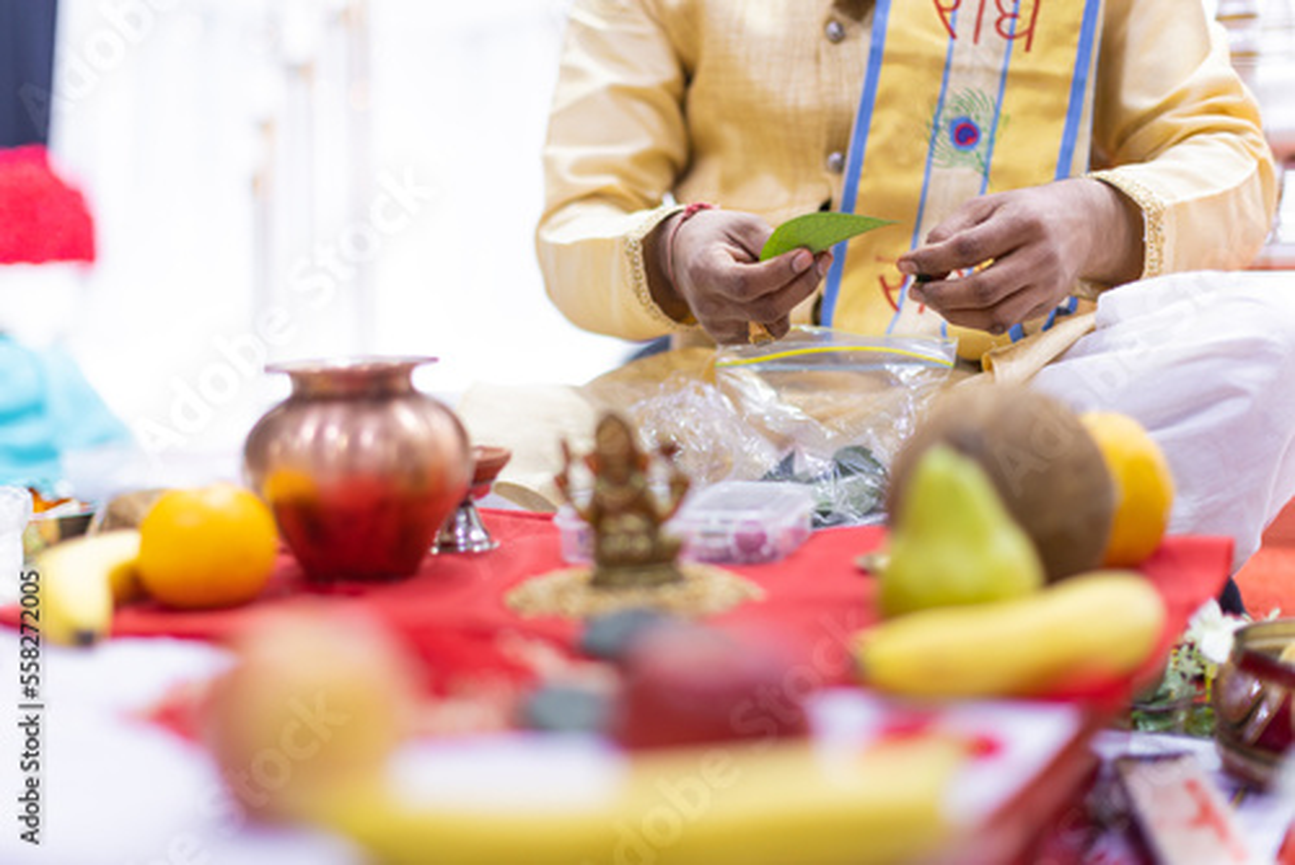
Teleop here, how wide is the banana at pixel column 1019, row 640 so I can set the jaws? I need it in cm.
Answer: 4.2 cm
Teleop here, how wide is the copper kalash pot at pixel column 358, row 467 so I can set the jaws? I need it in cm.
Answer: 11.9 cm
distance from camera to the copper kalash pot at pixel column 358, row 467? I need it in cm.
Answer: 104.9 cm
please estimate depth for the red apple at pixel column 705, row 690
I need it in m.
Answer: 0.824 m
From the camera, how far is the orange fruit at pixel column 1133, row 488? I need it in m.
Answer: 1.075 m
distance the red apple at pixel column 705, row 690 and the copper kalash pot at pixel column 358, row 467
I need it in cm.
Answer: 29.8 cm
